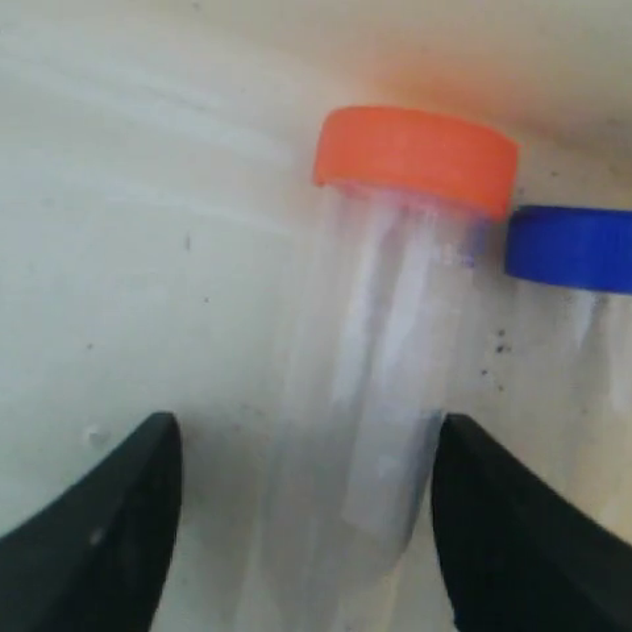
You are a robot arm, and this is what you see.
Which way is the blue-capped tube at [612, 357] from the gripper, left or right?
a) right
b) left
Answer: a
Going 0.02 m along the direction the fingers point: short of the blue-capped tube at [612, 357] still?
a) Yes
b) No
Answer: b
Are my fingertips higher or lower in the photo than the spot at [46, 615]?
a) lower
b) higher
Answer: b
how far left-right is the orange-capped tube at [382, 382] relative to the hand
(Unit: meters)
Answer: 0.013 m to the right
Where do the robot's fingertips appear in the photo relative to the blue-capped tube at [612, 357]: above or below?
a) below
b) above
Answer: a
